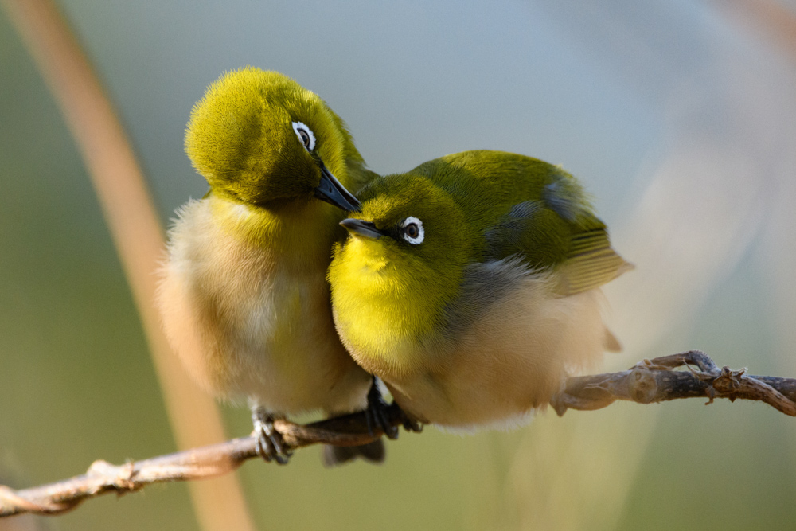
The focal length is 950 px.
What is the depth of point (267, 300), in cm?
19.9
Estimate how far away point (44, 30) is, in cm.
20.5
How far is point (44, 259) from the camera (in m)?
0.295
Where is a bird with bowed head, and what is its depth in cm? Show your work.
Pixel: (267, 255)
Endpoints: (257, 71), (276, 459)
Size in pixels = sqrt((276 - 257)^2 + (459 - 71)^2) = 388 px
Physical size: about 8.2 cm
Depth = focal length * physical size / size in pixels = 950 * 8.2 / 388 = 20.1 cm
